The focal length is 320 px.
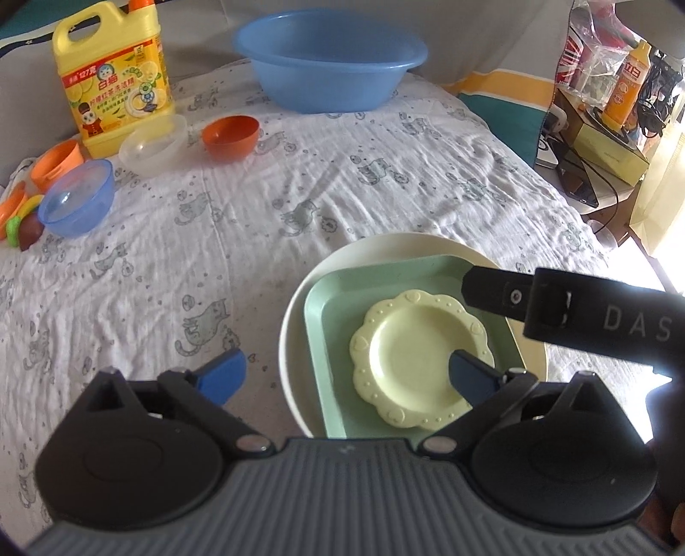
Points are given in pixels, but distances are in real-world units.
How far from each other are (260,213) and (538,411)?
270mm

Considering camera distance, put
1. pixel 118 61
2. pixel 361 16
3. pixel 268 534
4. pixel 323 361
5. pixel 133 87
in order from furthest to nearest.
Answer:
pixel 361 16
pixel 133 87
pixel 118 61
pixel 323 361
pixel 268 534

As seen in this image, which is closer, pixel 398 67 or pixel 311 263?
pixel 311 263

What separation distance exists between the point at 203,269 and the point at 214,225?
0.051m

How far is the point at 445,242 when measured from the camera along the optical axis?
24.6cm

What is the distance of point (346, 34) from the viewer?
433 mm

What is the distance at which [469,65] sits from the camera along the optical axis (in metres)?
0.489

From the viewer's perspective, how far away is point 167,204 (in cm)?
28.7

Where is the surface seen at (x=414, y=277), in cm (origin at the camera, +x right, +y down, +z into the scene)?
(5.3, 0.2, 23.8)

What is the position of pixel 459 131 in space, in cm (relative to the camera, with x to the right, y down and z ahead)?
(16.2, -20.3, 39.8)

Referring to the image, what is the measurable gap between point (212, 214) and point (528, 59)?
54.3 cm

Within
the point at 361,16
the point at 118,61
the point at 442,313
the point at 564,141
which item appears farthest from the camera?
the point at 564,141

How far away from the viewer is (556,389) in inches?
3.06

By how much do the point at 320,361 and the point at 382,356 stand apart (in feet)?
0.134

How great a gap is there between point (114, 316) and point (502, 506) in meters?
0.281

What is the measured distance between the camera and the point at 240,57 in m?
0.431

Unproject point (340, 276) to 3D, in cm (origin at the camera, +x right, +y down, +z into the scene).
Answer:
(-0.4, 0.1, 22.6)

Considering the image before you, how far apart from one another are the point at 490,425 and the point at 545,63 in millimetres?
565

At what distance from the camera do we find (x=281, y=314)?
0.228 meters

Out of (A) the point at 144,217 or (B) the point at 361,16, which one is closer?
(A) the point at 144,217

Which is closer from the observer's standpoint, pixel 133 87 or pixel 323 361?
pixel 323 361

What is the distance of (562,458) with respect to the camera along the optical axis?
0.152 ft

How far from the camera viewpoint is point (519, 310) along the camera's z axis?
0.326 feet
